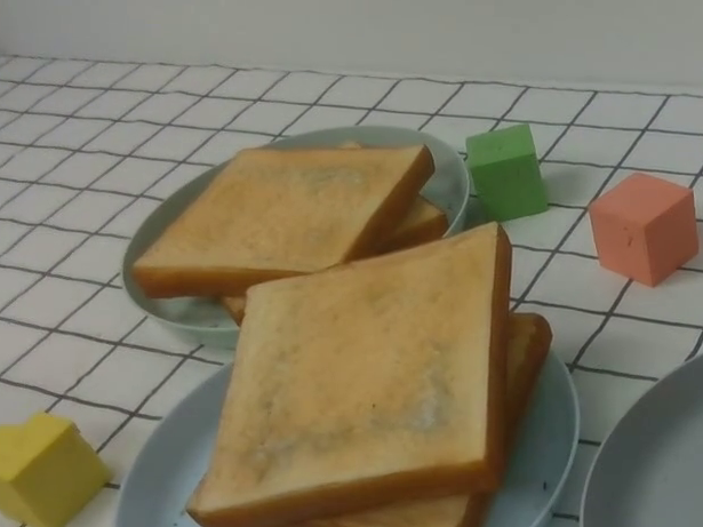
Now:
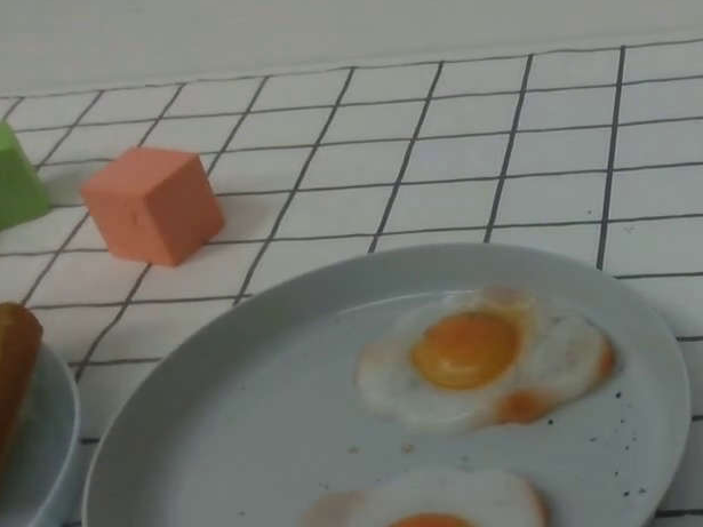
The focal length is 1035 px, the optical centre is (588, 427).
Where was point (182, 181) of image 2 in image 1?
[676, 214]
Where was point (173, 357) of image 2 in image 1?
[660, 384]
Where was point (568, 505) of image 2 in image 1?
out of view
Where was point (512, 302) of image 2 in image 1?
out of view
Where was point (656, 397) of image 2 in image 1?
out of view
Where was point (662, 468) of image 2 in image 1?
out of view
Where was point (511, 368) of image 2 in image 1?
out of view
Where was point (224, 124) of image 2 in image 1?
out of view
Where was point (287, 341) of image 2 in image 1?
out of view
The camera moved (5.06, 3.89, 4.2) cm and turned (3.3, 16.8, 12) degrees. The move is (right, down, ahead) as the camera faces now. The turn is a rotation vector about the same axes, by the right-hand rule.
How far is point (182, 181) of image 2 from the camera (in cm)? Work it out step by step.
In image 1: (676, 214)
Lens distortion: small
Without the rotation = (676, 214) rotated by (-3.3, -16.8, -12) degrees = (331, 289)
Shift in x = 331 − 182 = 149 px
Pixels from centre = 331 − 588 = -257 px
Depth = (focal length × move right − pixels from centre × move ahead) / shift = (1035 × 5.06 − (-257) × 4.2) / 149 = (5237.1 − (-1079.4)) / 149 = 6316.5 / 149 = 42.4 cm
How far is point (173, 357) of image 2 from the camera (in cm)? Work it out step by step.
In image 1: (660, 384)
Lens distortion: small
Without the rotation = (660, 384) rotated by (-3.3, -16.8, -12) degrees = (350, 461)
Shift in x = 350 − 173 = 177 px
Pixels from centre = 350 − 588 = -238 px
Depth = (focal length × move right − pixels from centre × move ahead) / shift = (1035 × 5.06 − (-238) × 4.2) / 177 = (5237.1 − (-999.6)) / 177 = 6236.7 / 177 = 35.2 cm
